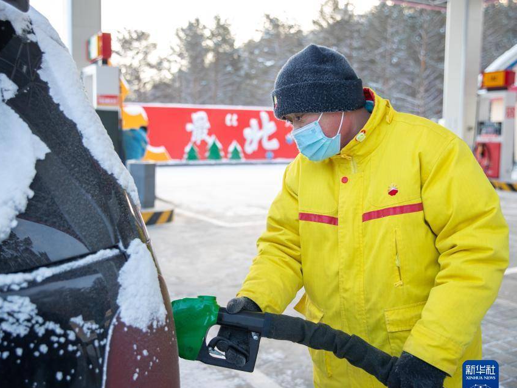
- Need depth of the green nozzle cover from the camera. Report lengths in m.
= 2.40
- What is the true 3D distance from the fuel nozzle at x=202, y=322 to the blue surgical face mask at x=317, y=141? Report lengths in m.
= 0.62
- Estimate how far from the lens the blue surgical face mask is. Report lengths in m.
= 2.55
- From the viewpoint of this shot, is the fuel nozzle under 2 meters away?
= No
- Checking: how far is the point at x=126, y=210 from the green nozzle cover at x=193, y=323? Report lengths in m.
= 0.44
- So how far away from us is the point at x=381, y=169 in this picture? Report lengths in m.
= 2.47
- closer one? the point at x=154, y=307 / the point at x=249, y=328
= point at x=154, y=307
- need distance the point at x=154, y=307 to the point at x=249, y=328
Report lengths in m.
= 0.44
